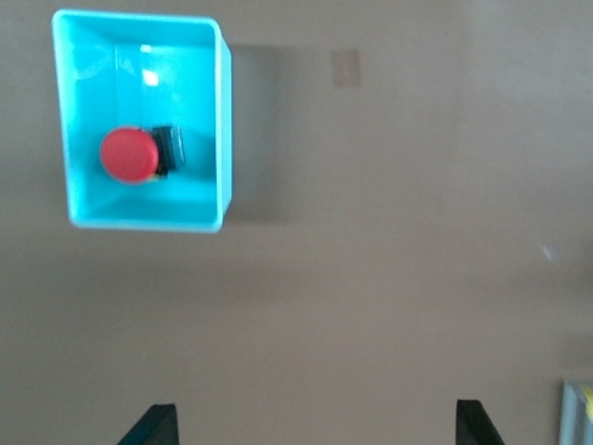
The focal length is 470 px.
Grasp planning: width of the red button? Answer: Roughly 39 millimetres
